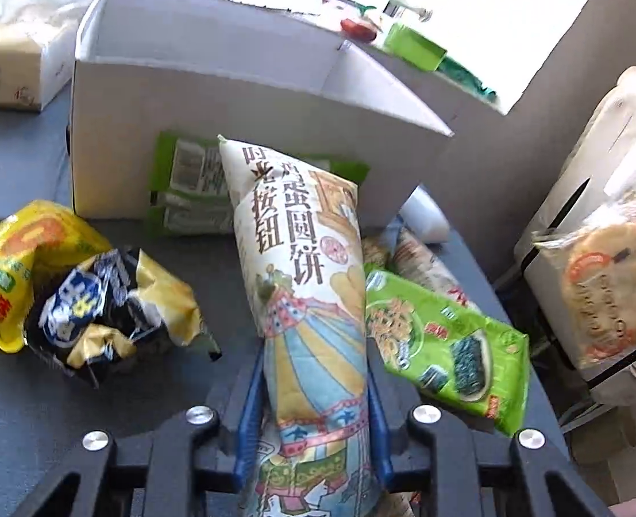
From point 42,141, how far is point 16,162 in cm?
3.6

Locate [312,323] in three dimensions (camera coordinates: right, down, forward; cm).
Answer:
(-0.1, 1.8, 9.7)

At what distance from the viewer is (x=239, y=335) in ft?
0.70

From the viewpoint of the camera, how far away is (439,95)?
1.836 feet

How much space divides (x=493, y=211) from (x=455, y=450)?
989 millimetres

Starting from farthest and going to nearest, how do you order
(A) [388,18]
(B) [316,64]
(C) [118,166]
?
(A) [388,18] → (B) [316,64] → (C) [118,166]

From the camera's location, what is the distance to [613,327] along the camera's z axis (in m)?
0.16

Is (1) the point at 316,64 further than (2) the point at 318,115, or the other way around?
(1) the point at 316,64

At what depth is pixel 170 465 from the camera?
0.06 m

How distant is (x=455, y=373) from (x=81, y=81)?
0.27 meters

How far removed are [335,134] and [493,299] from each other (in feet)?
0.88

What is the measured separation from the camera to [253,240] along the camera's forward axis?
0.376 feet

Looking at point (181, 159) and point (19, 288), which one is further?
point (181, 159)

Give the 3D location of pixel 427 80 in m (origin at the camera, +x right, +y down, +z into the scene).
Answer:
(0.187, -0.302, 0.525)

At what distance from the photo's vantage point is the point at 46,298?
0.451 ft

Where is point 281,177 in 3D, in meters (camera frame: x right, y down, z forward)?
(-0.013, -0.028, 0.122)

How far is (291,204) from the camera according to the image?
0.12 meters

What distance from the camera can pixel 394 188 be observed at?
0.31 m

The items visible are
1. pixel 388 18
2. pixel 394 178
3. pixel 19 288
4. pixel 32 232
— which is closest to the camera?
pixel 19 288

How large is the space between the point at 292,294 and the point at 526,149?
2.863 ft

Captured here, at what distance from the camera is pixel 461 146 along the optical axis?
2.235ft

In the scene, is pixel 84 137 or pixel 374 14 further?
pixel 374 14

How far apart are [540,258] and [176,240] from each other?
2.788 feet
